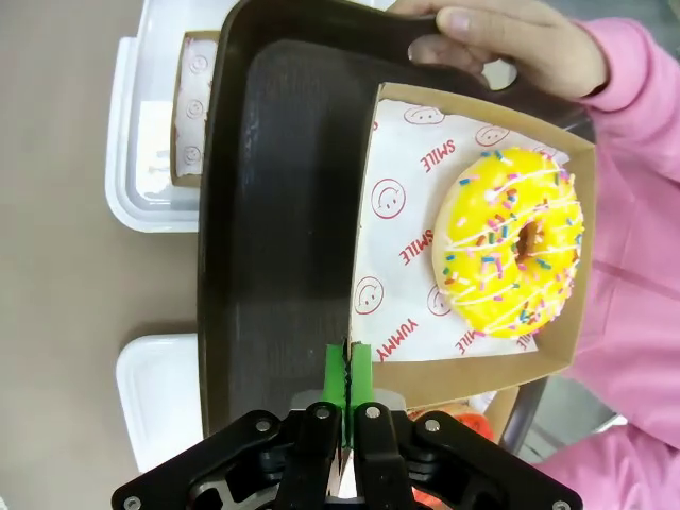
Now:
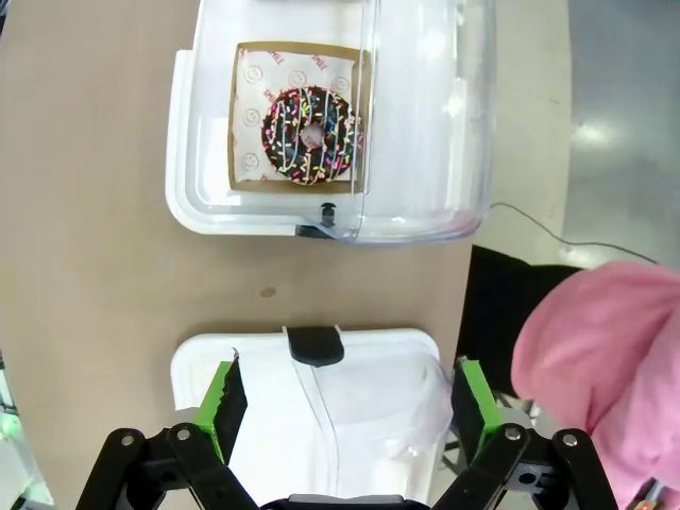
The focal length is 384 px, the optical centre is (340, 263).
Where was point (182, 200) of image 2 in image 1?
[121, 194]
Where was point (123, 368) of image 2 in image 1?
[68, 373]
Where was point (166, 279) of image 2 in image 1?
[107, 280]
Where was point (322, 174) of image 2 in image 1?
hidden
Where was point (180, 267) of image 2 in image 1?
[120, 266]
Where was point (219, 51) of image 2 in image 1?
[163, 40]
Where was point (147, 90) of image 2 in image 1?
[87, 81]
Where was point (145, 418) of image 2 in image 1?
[93, 423]
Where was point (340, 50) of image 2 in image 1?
hidden
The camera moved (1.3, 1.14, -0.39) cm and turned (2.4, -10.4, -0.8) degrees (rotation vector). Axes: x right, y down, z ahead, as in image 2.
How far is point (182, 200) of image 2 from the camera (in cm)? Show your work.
Same point in image 1: (121, 194)
Lens distortion: too large to triangulate
Depth ≈ 34.0 cm
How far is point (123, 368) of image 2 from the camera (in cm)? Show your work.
Same point in image 1: (68, 373)
Lens distortion: too large to triangulate
Depth ≈ 38.3 cm
